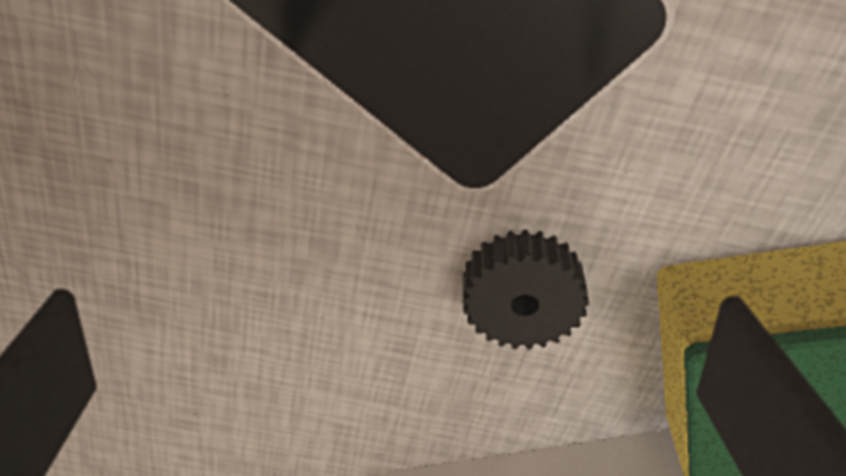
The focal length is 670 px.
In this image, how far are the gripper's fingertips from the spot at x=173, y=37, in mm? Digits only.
104
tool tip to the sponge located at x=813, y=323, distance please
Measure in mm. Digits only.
114
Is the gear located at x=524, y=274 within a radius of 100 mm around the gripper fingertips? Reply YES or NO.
YES
